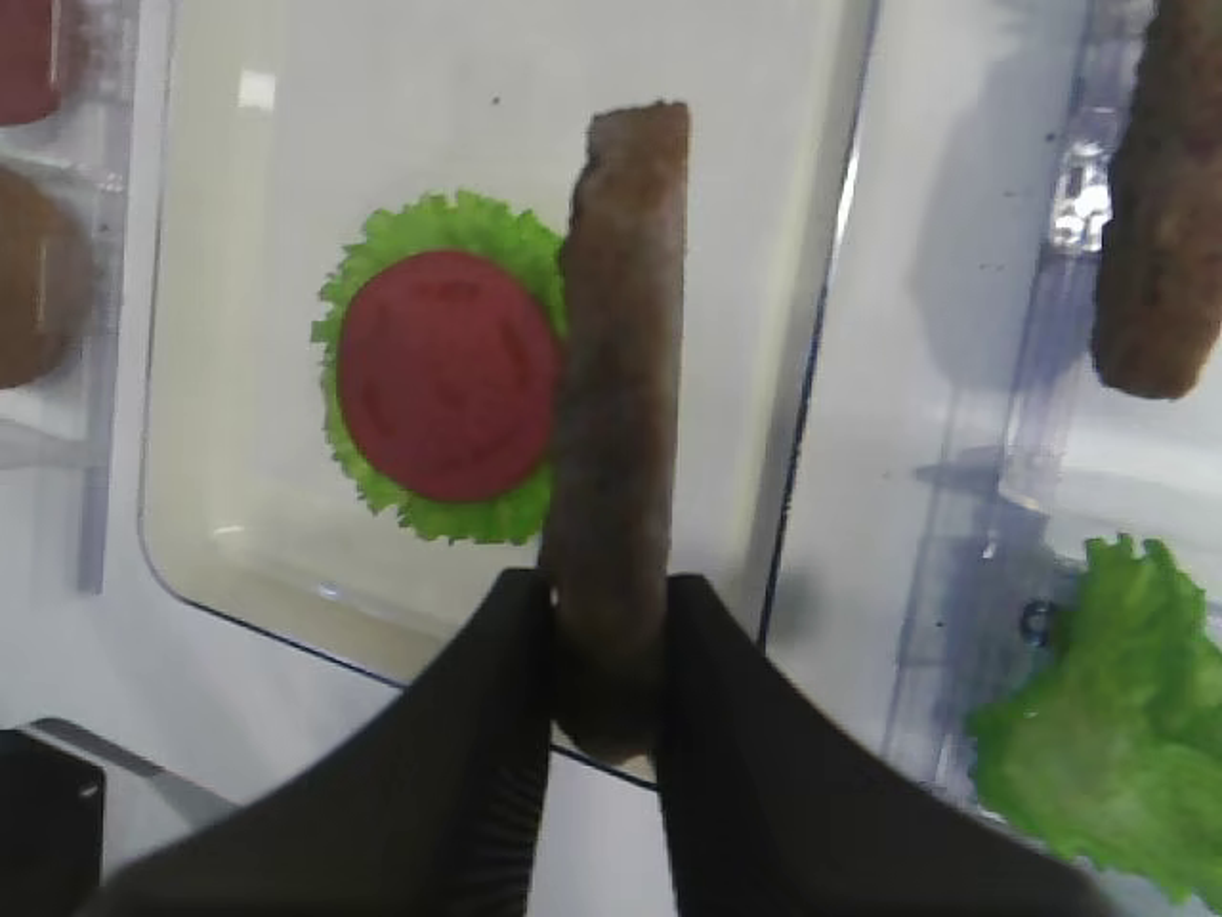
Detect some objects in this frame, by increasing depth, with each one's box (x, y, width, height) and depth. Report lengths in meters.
- green lettuce leaf: [968, 537, 254, 374], 0.197 m
- clear plastic container: [884, 0, 338, 810], 0.252 m
- red tomato slice: [338, 250, 221, 252], 0.296 m
- green lettuce leaf: [311, 191, 256, 353], 0.297 m
- cream plastic tray: [143, 0, 730, 678], 0.348 m
- red tomato slice: [0, 0, 86, 126], 0.370 m
- brown round patty: [0, 168, 94, 220], 0.374 m
- clear plastic container: [0, 0, 139, 590], 0.390 m

